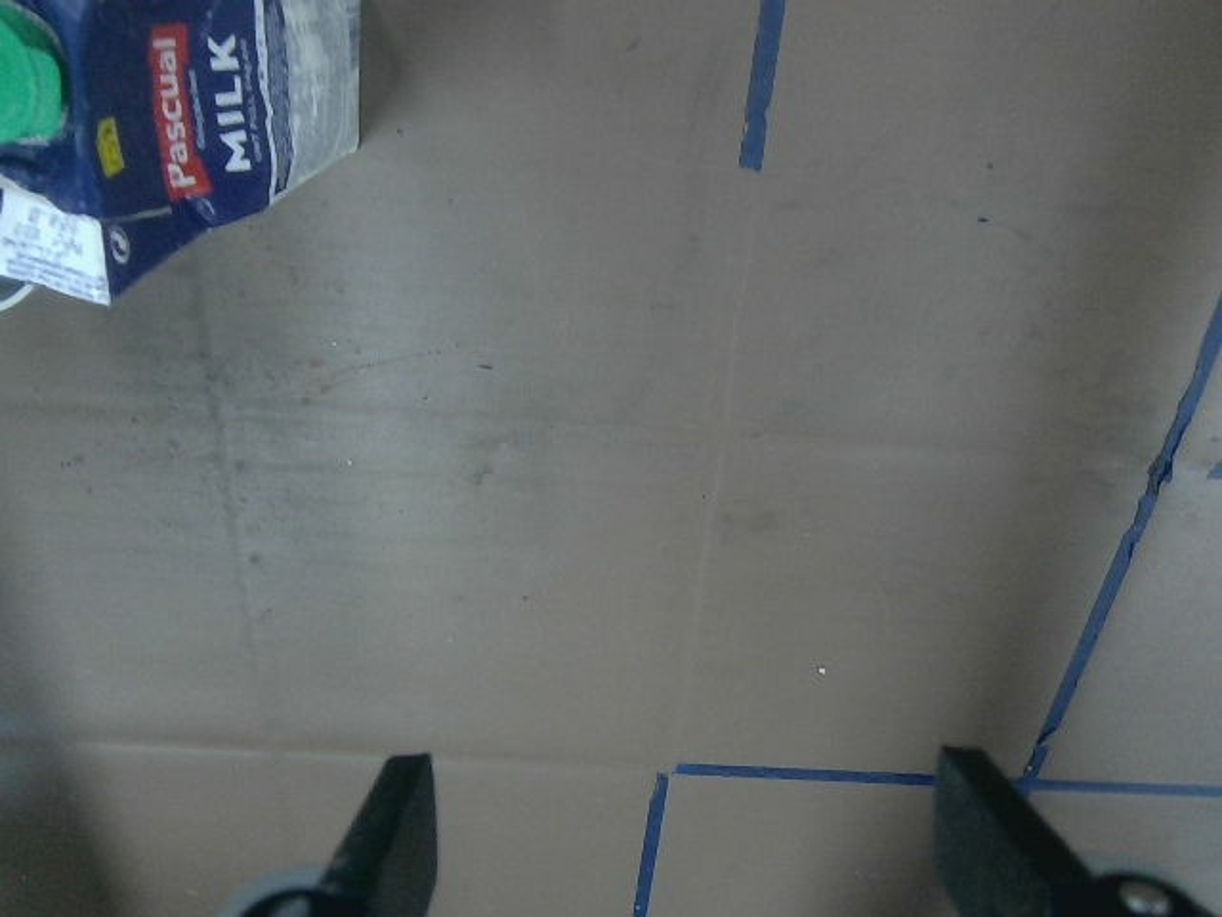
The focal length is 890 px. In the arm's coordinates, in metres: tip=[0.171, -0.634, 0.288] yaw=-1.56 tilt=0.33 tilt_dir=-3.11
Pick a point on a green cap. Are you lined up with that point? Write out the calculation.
Green cap: pixel (31, 77)
Spot straight below the gripper: (636, 329)
Offset right in the picture ≈ -0.137 m
Offset up in the picture ≈ 0.119 m
Picture right, in the arm's axes = (cos(yaw), sin(yaw)) = (cos(-1.56), sin(-1.56)) = (0.011, -1.000)
Picture up, in the arm's axes = (-sin(yaw), cos(yaw)) = (1.000, 0.011)
Move = offset right × picture right + offset up × picture up = -0.137 × (0.011, -1.000) + 0.119 × (1.000, 0.011) = (0.117, 0.138) m
Target = tip + move = (0.171, -0.634) + (0.117, 0.138) = (0.288, -0.496) m
Distance to move = √(0.117² + 0.138²) = 0.181 m
Lined up (within 0.02 m)? 0.181 ≥ 0.02, so no
